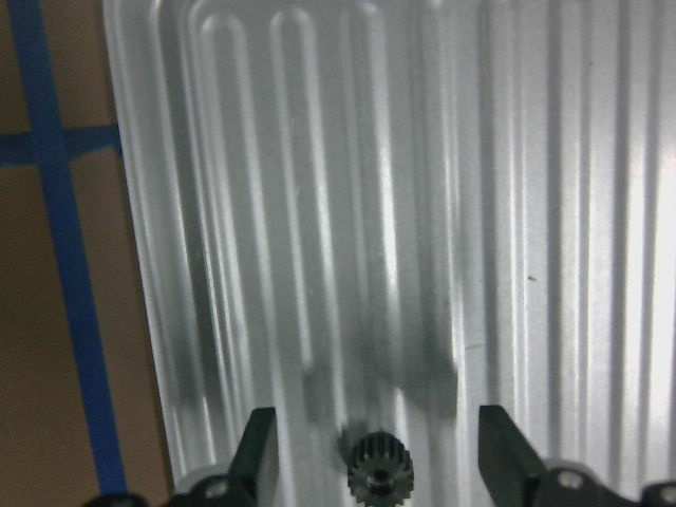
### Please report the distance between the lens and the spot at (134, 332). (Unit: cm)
The depth is 16.3 cm.

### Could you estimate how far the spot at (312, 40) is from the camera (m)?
0.145 m.

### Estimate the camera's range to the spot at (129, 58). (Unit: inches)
It's roughly 5.5 in from the lens.

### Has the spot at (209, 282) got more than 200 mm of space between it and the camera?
No

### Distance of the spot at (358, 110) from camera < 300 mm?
Yes

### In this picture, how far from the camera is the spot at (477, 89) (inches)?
I'd say 5.8 in.

